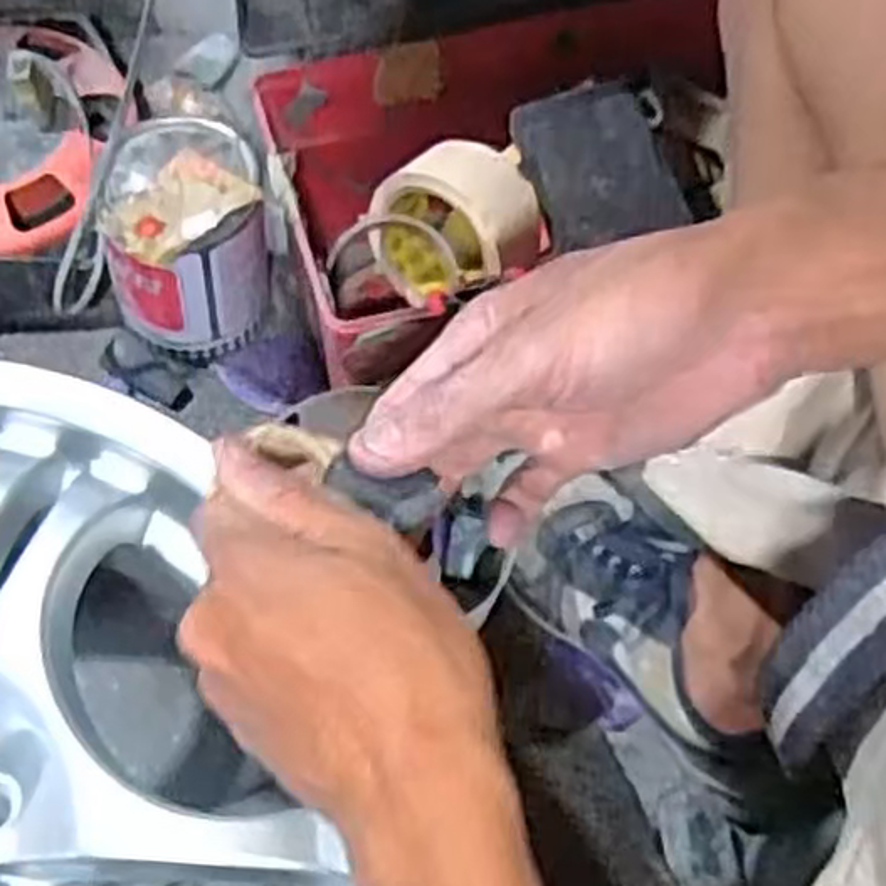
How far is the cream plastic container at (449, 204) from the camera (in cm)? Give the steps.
Edges: (371, 250), (535, 192)
Actual span ≈ 10.9 cm
Apparent span = √((535 - 371)² + (250 - 192)²) = 174 px
Focal length ≈ 1170 px
Depth = focal length × actual span / apparent span = 1170 × 10.9 / 174 = 73.3 cm
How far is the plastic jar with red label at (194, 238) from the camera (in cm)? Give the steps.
Edges: (186, 116), (188, 360)
Actual span ≈ 15.7 cm
Apparent span = √((188 - 186)² + (360 - 116)²) = 244 px
Depth = focal length × actual span / apparent span = 1170 × 15.7 / 244 = 75.3 cm
